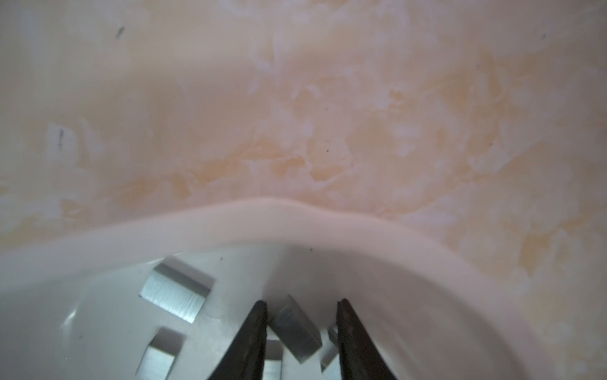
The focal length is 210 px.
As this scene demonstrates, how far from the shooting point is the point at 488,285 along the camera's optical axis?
0.342 ft

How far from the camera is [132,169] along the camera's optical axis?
9.1 cm

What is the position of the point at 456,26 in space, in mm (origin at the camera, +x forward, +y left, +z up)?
(96, -70, 69)

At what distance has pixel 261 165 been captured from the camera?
3.69 inches

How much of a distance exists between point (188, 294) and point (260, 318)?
0.033m

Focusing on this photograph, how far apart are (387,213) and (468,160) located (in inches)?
1.78

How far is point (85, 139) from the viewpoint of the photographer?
89mm

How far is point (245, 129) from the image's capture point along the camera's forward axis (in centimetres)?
9.3

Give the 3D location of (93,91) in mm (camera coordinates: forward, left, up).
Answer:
(88, 86, 38)

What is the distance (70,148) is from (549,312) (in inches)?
9.34

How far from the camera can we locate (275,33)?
0.298 ft

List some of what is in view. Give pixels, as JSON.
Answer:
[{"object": "white tray", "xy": [263, 219]}]

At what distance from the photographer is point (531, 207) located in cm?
10.4

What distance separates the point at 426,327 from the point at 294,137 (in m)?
0.105

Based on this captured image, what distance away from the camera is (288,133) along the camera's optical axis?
94 millimetres
